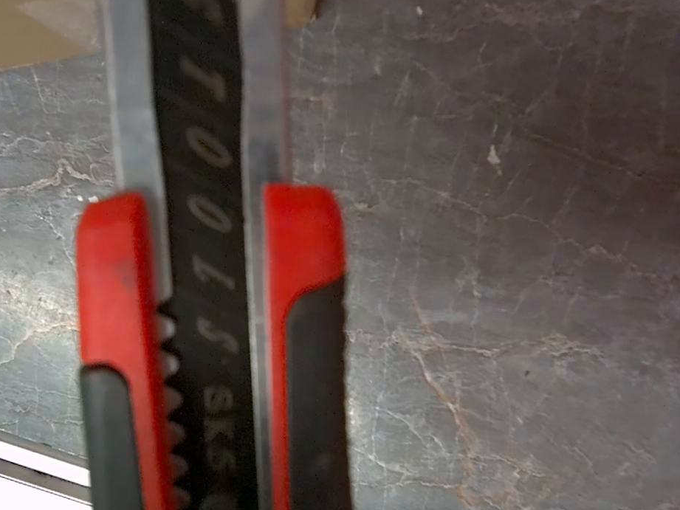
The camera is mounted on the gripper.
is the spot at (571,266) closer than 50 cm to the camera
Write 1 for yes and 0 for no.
1

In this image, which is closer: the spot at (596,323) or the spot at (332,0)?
spot at (332,0)

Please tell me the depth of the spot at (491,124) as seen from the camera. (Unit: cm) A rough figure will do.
23

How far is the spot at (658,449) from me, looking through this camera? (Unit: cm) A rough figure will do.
26

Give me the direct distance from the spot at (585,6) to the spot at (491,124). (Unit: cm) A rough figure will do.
5

